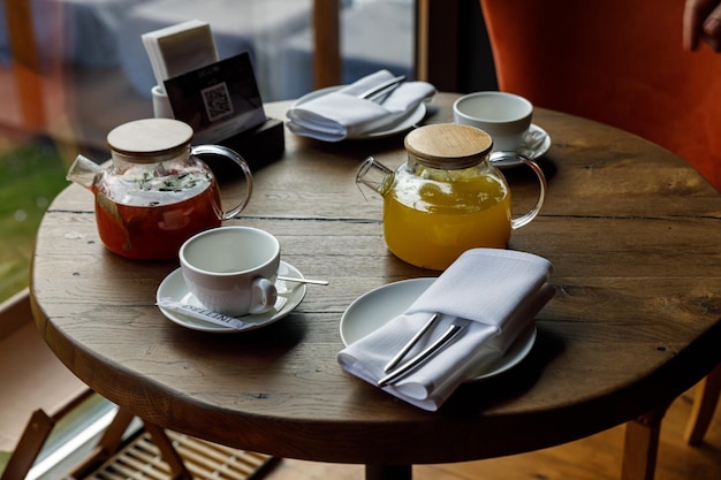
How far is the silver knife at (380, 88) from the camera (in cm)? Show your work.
Edges: (361, 98), (406, 77)
Real span parallel to the image plane ~ 9.0 cm
Span in pixels = sqrt((406 - 361)**2 + (98 - 77)**2) = 50 px
Focal length ~ 880 px
Depth = focal length * real span / span in pixels = 880 * 9.0 / 50 = 158.4 cm
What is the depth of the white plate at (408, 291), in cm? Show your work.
Edges: (352, 301), (530, 352)
Real span parallel to the image plane ~ 20.7 cm
Span in pixels = sqrt((530 - 352)**2 + (352 - 301)**2) = 185 px
Depth = focal length * real span / span in pixels = 880 * 20.7 / 185 = 98.5 cm
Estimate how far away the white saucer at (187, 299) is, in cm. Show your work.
Edges: (156, 303), (306, 294)
Real span parallel to the image plane ~ 17.4 cm
Span in pixels = sqrt((306 - 156)**2 + (303 - 294)**2) = 150 px
Depth = focal length * real span / span in pixels = 880 * 17.4 / 150 = 102.1 cm
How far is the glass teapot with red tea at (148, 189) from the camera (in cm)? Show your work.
Edges: (104, 246), (240, 155)
Real span parallel to the image plane ~ 21.1 cm
Span in pixels = sqrt((240 - 104)**2 + (246 - 155)**2) = 164 px
Depth = focal length * real span / span in pixels = 880 * 21.1 / 164 = 113.2 cm
